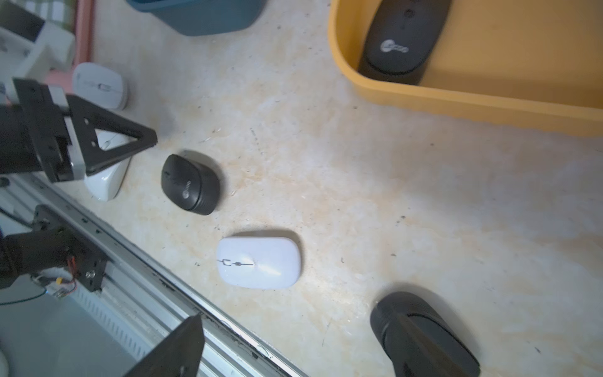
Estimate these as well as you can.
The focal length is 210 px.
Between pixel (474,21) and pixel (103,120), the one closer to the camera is pixel (474,21).
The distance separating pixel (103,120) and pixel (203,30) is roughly 15 cm.
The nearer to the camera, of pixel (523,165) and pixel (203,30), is pixel (523,165).
